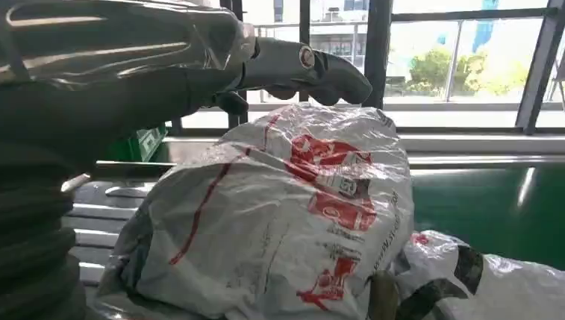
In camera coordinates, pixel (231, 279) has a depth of 16.0 centimetres.
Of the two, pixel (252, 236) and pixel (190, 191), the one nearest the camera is pixel (252, 236).
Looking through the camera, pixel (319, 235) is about 16.4 centimetres away.
